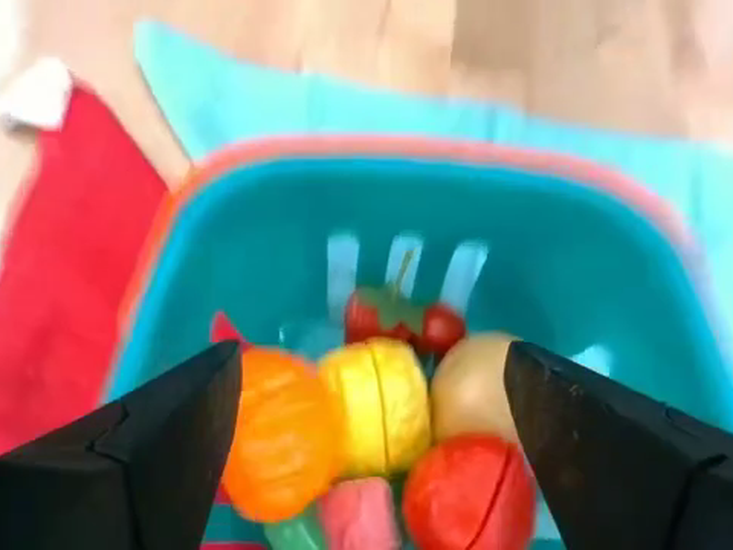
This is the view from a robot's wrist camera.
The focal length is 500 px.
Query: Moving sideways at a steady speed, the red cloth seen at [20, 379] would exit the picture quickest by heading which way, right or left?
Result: Left.
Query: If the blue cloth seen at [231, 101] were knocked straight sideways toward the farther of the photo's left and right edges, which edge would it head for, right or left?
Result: Right.
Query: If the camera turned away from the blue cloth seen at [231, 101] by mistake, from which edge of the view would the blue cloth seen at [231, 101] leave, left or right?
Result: Left.
